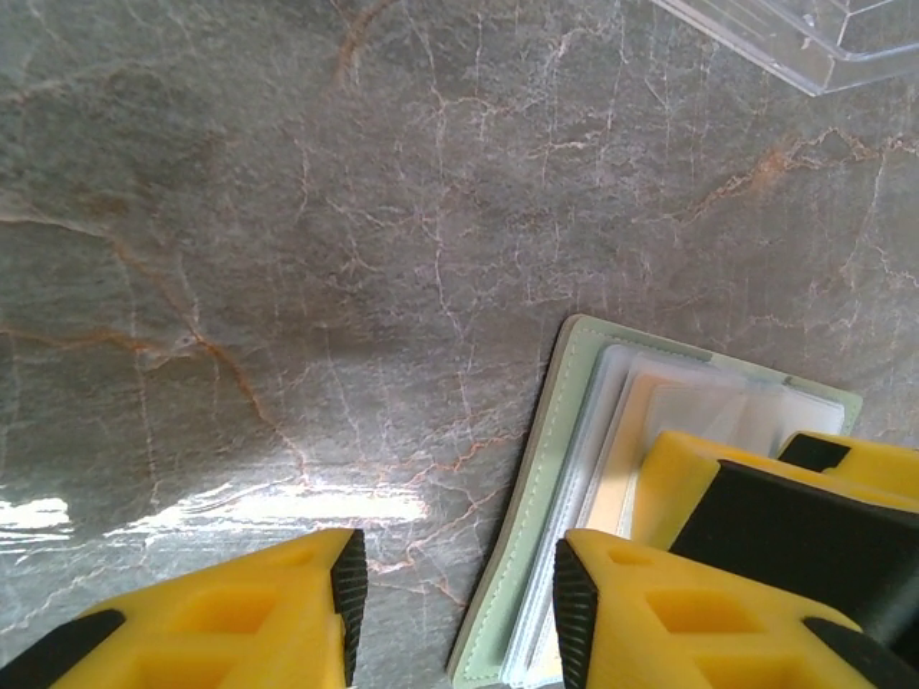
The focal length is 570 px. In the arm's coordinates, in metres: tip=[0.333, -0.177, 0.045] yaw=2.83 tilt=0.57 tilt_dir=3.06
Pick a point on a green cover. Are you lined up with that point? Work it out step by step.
Green cover: pixel (480, 649)
Where the gripper would land: (376, 466)
Gap right in the picture ≈ 0.026 m
Gap up in the picture ≈ -0.066 m
Picture right, in the arm's axes = (cos(yaw), sin(yaw)) = (cos(2.83), sin(2.83)) = (-0.952, 0.307)
Picture up, in the arm's axes = (-sin(yaw), cos(yaw)) = (-0.307, -0.952)
Move = gap right × picture right + gap up × picture up = 0.026 × (-0.952, 0.307) + (-0.066) × (-0.307, -0.952) = (-0.004, 0.071) m
Target = tip + move = (0.333, -0.177) + (-0.004, 0.071) = (0.329, -0.106) m
Distance to move = √((-0.004)² + 0.071²) = 0.071 m
Lined up (within 0.02 m)? 0.071 ≥ 0.02, so no
